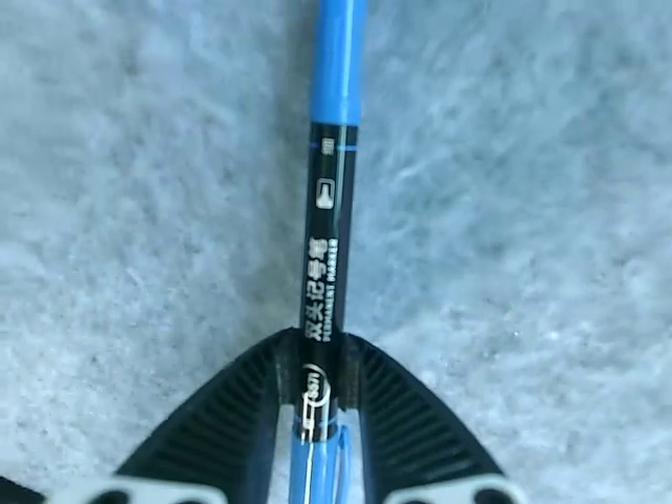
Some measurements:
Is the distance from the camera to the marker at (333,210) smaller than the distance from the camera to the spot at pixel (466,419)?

Yes.

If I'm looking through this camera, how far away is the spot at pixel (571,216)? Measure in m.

0.113

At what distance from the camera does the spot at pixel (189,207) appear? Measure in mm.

112

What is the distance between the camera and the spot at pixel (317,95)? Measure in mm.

94

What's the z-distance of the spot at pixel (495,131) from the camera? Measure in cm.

10.5

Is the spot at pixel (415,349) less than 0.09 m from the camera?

No.

